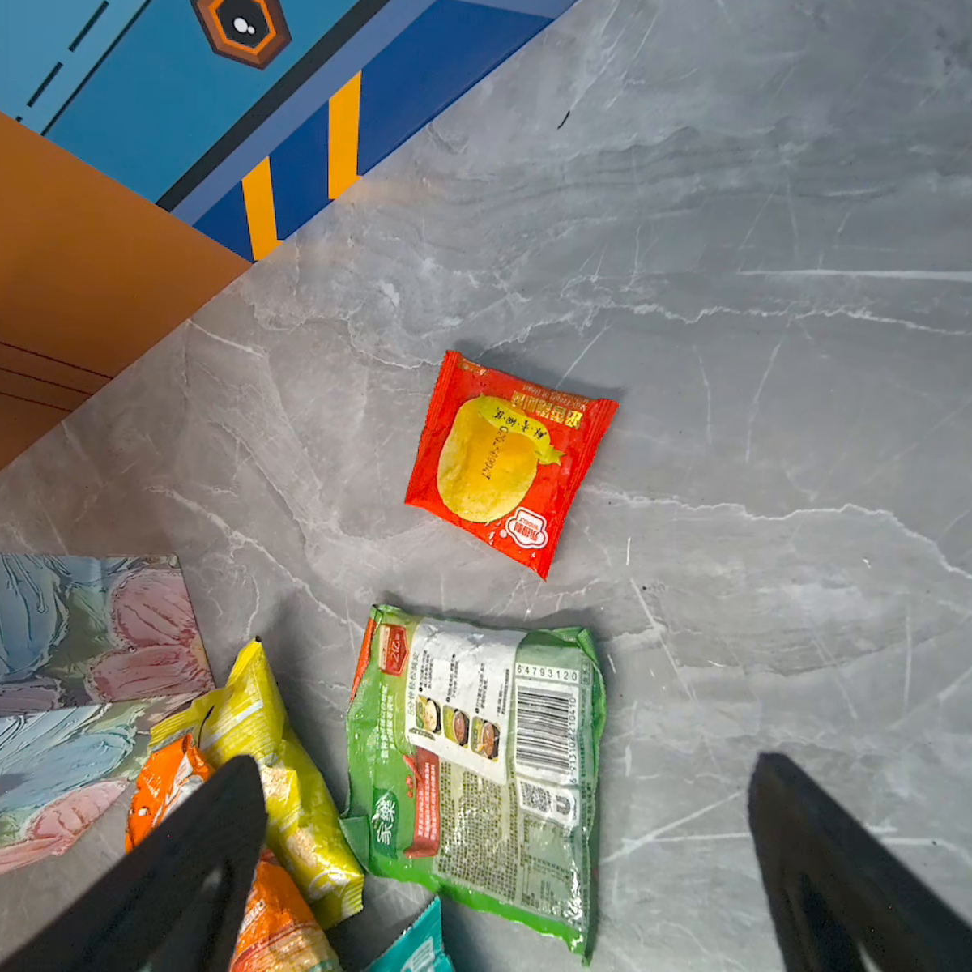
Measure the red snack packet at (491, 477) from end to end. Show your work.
True size ≈ 7.7 cm
Endpoints: (469, 532), (531, 383)
Size in pixels = √((531 − 469)² + (532 − 383)²) = 161 px
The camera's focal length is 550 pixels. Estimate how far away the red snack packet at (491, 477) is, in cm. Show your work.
Distance = focal length × true size ÷ size in pixels = 550 × 7.7 ÷ 161 = 26.3 cm
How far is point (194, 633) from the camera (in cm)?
39.2
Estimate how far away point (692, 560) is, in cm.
23.6
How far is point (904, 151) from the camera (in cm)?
22.2
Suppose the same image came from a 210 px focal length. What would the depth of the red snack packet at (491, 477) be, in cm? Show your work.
Distance = focal length × true size ÷ size in pixels = 210 × 7.7 ÷ 161 = 10.0 cm
